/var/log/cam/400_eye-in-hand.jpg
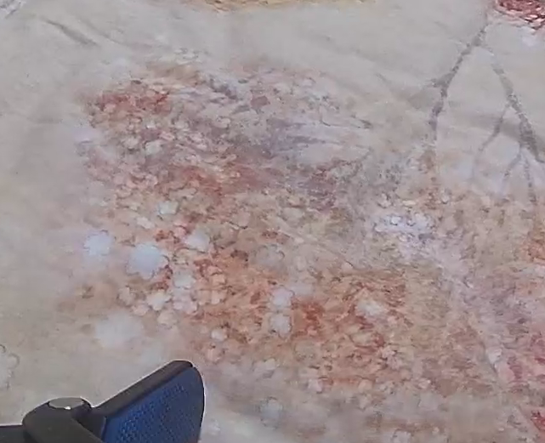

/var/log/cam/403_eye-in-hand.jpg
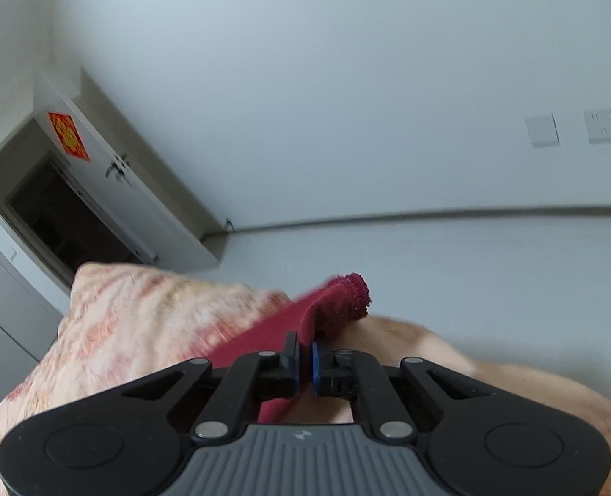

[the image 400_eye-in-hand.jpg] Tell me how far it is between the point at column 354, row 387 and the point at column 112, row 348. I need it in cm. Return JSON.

{"result_cm": 6.7}

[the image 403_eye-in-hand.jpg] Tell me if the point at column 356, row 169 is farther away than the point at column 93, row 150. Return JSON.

{"result": false}

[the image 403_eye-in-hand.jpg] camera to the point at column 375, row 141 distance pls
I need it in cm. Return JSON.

{"result_cm": 112.4}

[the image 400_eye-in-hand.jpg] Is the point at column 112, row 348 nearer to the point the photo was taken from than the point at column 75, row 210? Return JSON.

{"result": true}

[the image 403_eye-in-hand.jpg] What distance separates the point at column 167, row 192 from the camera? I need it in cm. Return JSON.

{"result_cm": 229.6}

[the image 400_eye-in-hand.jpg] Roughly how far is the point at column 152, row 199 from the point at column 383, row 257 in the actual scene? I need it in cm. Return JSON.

{"result_cm": 7.9}

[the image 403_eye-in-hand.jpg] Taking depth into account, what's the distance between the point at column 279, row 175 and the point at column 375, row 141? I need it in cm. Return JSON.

{"result_cm": 59.4}

